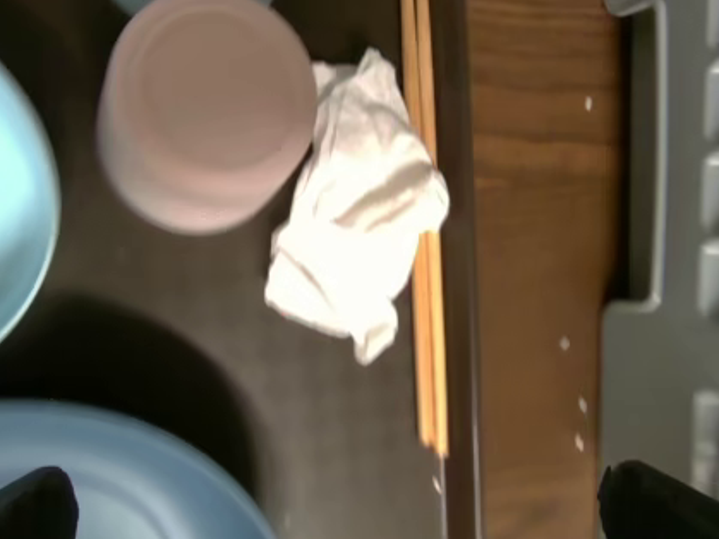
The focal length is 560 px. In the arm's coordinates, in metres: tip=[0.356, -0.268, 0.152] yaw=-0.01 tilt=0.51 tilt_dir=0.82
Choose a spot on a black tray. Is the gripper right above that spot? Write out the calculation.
Black tray: at (151, 339)
Spot straight below the gripper: (211, 343)
Error right in the image ≈ -0.024 m
Error up in the image ≈ 0.003 m
Image right, in the arm's axes = (cos(yaw), sin(yaw)) = (cos(-0.01), sin(-0.01)) = (1.000, -0.010)
Image up, in the arm's axes = (-sin(yaw), cos(yaw)) = (0.010, 1.000)
Move = error right · image right + error up · image up = -0.024 · (1.000, -0.010) + 0.003 · (0.010, 1.000) = (-0.024, 0.003) m
Target = tip + move = (0.356, -0.268) + (-0.024, 0.003) = (0.332, -0.265) m
Distance to move = √((-0.024)² + 0.003²) = 0.024 m
Lined up (within 0.02 m)? 0.024 ≥ 0.02, so no
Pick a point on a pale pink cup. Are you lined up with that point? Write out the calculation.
Pale pink cup: at (208, 100)
Spot straight below the gripper: (211, 343)
Error right in the image ≈ -0.011 m
Error up in the image ≈ 0.081 m
Image right, in the arm's axes = (cos(yaw), sin(yaw)) = (cos(-0.01), sin(-0.01)) = (1.000, -0.010)
Image up, in the arm's axes = (-sin(yaw), cos(yaw)) = (0.010, 1.000)
Move = error right · image right + error up · image up = -0.011 · (1.000, -0.010) + 0.081 · (0.010, 1.000) = (-0.010, 0.081) m
Target = tip + move = (0.356, -0.268) + (-0.010, 0.081) = (0.346, -0.187) m
Distance to move = √((-0.010)² + 0.081²) = 0.082 m
Lined up (within 0.02 m)? 0.082 ≥ 0.02, so no
